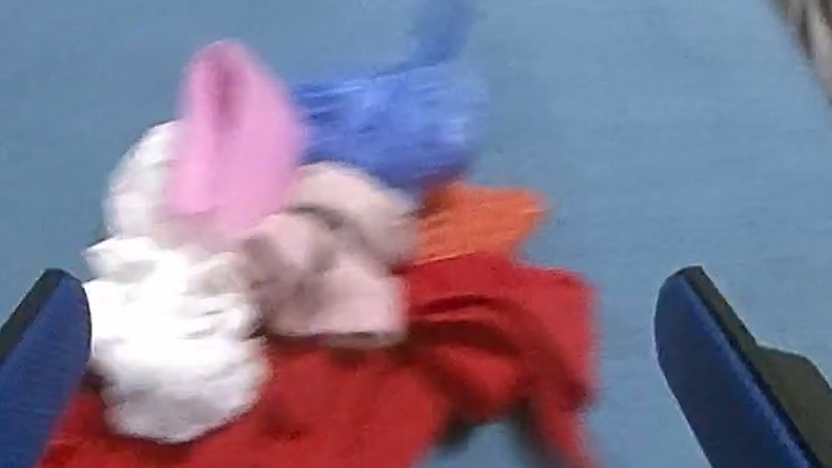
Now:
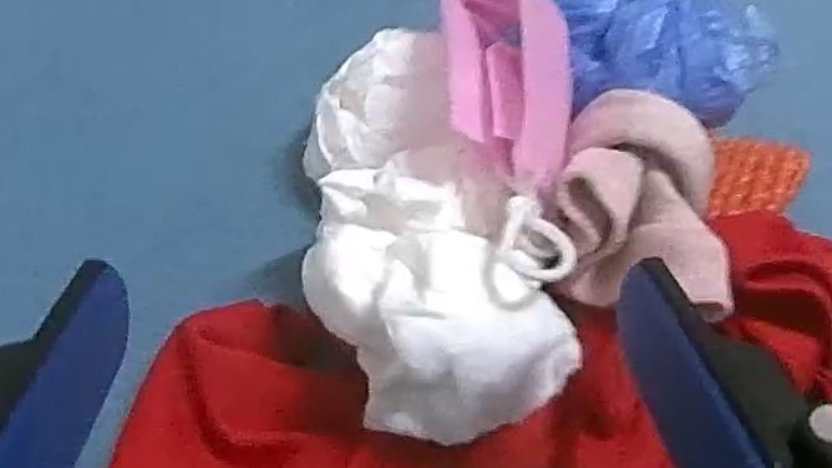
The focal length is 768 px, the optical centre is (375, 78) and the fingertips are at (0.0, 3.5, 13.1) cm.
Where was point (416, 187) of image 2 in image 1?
[148, 250]
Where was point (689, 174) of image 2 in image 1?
[365, 229]
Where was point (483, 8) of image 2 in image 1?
[221, 102]
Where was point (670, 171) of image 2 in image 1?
[352, 227]
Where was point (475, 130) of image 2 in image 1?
[195, 204]
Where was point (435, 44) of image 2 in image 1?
[194, 132]
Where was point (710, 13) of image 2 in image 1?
[428, 86]
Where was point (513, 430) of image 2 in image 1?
[223, 433]
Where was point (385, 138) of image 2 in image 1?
[149, 212]
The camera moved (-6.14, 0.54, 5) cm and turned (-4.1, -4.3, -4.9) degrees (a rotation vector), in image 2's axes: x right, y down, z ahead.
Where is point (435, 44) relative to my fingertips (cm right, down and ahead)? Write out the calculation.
Match in image 1: (194, 132)
Lens distortion: small
With the camera's turn undone = (194, 132) rotated by (4.1, 4.3, 4.9) degrees = (253, 64)
Disparity in x = 253 - 435 = -182 px
Pixels from centre = 253 - 375 = -122 px
Depth = (focal length * move right - pixels from centre * move ahead) / disparity = (768 * (-6.14) - (-122) * 5) / (-182) = (-4715.52 - (-610)) / (-182) = -4105.52 / (-182) = 22.6 cm
Right of the camera = (x - centre x) * depth / focal length = (435 - 375) * 22.6 / 768 = 1.8 cm
Down from the camera = (y - centre y) * depth / focal length = (44 - 78) * 22.6 / 768 = -1.0 cm
From the fingertips = (right, down, depth) - fingertips = (1.8, -1.0, 22.6) - (0.0, 3.5, 13.1) = (1.8, -4.5, 9.5) cm
Would closing now pinch that exact spot? no
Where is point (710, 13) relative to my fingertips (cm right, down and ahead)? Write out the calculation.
Match in image 1: (428, 86)
Lens distortion: too large to triangulate
Estimated depth ~ 21.6 cm
Right of the camera ~ 10.1 cm
Down from the camera ~ -2.0 cm
From the fingertips = (right, down, depth) - fingertips = (10.1, -2.0, 21.6) - (0.0, 3.5, 13.1) = (10.1, -5.5, 8.5) cm
Would closing now pinch that exact spot? no
